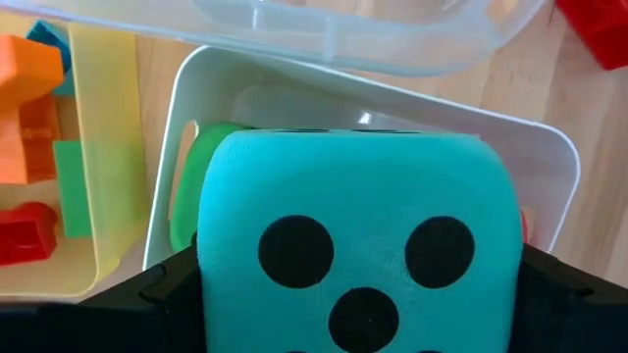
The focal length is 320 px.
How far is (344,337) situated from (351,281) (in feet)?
0.044

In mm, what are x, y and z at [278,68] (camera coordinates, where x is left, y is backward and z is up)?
(20, -165, 58)

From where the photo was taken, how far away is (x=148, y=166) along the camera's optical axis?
0.232 metres

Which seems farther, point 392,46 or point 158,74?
point 158,74

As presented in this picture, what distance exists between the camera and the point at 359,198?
6.8 centimetres

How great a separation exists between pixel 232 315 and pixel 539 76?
247 millimetres

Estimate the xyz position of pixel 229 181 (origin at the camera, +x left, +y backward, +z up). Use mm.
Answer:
(19, -67, -1)

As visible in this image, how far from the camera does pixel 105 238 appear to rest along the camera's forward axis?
0.182m

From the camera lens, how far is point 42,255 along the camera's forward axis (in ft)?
0.685

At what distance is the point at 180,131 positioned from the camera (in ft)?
0.495

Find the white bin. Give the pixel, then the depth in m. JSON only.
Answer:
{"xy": [549, 163], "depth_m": 0.160}

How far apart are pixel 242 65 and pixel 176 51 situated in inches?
3.17

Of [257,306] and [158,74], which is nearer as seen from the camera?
[257,306]

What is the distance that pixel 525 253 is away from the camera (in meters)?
0.078

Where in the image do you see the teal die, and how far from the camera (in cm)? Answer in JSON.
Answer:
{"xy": [356, 245], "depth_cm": 6.9}

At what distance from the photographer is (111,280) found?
0.249m

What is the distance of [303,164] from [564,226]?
0.257 meters

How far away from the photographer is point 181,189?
15.1cm

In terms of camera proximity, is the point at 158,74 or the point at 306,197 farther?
the point at 158,74
